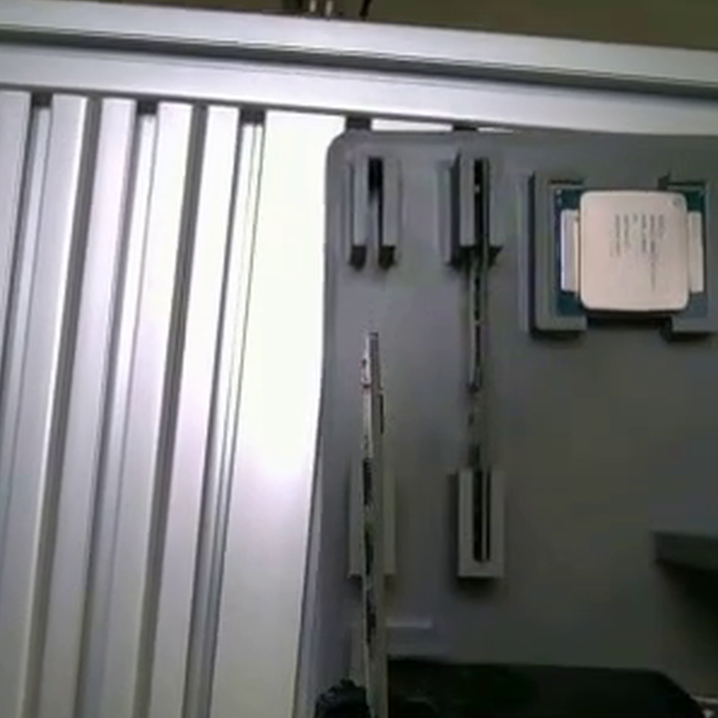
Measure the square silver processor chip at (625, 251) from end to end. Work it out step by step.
True size ≈ 4.4 cm
Endpoints: (574, 251), (699, 251)
Size in pixels = 699 - 574 = 125 px
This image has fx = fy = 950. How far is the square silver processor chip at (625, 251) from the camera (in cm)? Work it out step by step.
Depth = focal length · true size / size in pixels = 950 · 4.4 / 125 = 33.4 cm
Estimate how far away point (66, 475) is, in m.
0.343
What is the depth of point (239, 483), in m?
0.342
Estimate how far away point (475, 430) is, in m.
0.328
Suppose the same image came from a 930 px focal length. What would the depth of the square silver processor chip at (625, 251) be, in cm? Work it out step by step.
Depth = focal length · true size / size in pixels = 930 · 4.4 / 125 = 32.7 cm
